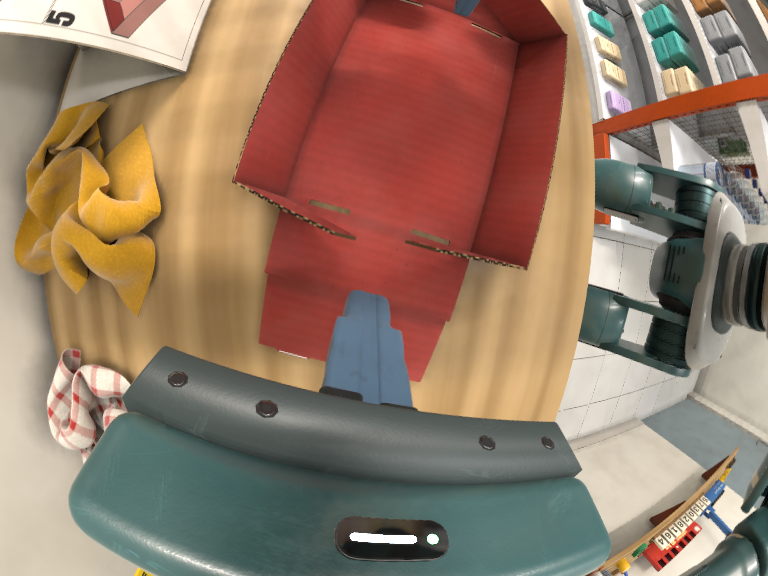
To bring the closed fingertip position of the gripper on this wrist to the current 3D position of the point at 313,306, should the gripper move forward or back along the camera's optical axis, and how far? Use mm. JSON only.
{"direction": "forward", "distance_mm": 59}

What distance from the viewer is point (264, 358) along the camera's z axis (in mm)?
216

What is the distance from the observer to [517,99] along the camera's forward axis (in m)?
0.190

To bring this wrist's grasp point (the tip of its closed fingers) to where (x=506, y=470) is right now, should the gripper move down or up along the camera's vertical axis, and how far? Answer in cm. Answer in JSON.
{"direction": "down", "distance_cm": 3.0}

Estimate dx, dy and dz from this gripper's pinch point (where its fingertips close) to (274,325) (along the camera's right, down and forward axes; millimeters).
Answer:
(-72, 17, 58)

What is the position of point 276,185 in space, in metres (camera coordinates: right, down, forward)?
(-0.072, -0.068, 0.182)

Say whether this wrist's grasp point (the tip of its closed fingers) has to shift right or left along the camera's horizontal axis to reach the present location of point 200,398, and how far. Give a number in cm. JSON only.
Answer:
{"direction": "left", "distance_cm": 2.7}

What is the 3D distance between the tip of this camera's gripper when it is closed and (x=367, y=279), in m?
0.062

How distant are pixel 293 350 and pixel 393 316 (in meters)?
0.080

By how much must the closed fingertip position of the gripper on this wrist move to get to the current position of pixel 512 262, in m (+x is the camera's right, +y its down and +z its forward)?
(0.096, -0.028, 0.033)

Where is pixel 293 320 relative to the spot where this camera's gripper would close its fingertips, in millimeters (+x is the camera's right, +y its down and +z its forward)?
(-57, 13, 59)

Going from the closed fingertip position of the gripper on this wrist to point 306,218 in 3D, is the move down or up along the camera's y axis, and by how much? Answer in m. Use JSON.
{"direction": "up", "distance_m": 0.046}

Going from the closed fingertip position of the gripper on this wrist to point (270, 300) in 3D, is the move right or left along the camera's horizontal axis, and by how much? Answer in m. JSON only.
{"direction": "left", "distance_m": 0.073}

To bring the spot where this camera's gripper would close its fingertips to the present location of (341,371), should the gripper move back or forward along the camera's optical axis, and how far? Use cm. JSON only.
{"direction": "back", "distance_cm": 6.3}

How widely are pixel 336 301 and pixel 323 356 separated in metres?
0.044

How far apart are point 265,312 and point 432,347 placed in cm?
13.0

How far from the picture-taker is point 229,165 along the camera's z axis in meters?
0.187

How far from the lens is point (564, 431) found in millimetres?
1319

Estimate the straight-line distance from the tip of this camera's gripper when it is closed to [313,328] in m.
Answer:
0.077

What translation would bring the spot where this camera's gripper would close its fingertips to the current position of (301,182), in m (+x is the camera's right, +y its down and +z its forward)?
(-0.048, -0.085, 0.042)
